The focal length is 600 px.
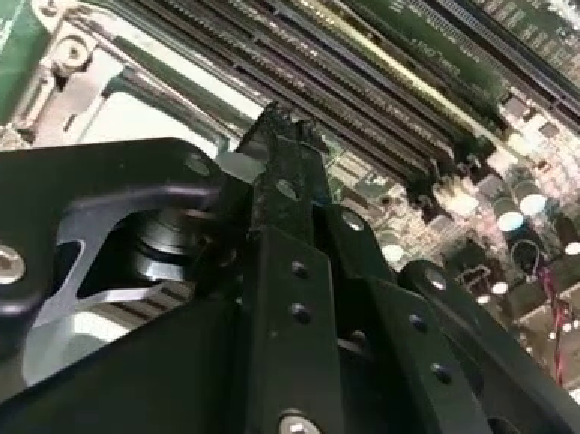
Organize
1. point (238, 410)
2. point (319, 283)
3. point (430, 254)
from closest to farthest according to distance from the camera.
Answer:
point (238, 410) → point (319, 283) → point (430, 254)

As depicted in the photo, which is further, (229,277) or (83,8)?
(83,8)

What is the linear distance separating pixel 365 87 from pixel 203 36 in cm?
5.0

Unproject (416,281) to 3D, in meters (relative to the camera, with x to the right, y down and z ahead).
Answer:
(0.024, 0.012, 0.116)

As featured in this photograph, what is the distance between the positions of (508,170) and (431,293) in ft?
0.337

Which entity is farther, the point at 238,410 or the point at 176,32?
the point at 176,32

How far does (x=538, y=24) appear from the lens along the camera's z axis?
0.548ft

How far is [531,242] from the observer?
210mm

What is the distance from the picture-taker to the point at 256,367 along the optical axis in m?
0.071

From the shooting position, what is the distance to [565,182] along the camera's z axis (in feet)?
0.668

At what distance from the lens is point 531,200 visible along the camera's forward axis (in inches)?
7.83

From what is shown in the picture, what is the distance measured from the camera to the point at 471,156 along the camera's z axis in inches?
7.14

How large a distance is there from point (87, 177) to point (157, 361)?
0.033 meters

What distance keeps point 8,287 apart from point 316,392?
0.124ft

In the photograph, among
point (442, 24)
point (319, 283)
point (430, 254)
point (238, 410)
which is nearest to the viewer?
point (238, 410)

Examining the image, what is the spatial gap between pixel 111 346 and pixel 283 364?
0.021 metres

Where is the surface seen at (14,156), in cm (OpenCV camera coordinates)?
(-4.1, -0.9, 8.5)

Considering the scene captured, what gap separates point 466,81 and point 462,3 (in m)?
0.030

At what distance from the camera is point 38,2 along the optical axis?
0.532 feet

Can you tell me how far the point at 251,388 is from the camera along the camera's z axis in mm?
68

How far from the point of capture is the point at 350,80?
0.179 metres

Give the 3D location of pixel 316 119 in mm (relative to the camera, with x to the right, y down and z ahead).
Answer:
(8, -31, 187)

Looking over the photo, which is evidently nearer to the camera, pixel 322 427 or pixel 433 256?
pixel 322 427
